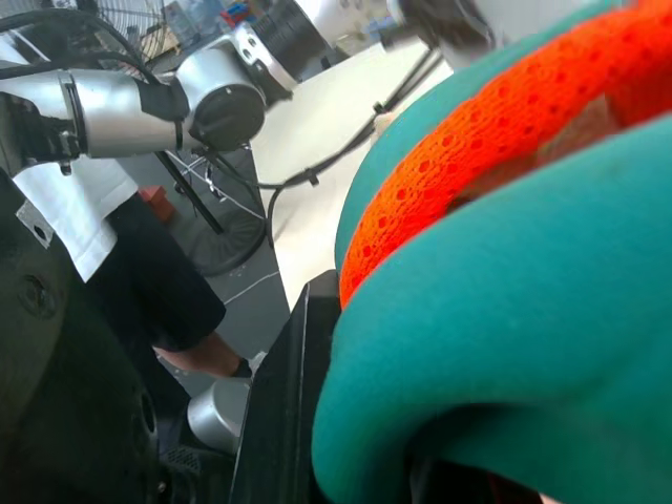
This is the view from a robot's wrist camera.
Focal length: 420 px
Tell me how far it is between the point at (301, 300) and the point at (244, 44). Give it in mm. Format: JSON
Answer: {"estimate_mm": 290}
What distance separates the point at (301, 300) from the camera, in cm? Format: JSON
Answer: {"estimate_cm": 7.5}
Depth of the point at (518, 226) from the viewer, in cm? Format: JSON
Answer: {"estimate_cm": 4.4}
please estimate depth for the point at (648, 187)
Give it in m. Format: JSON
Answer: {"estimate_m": 0.040}
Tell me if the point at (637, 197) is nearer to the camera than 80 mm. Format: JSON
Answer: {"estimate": true}
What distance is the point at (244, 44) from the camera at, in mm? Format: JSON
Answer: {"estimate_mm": 307}
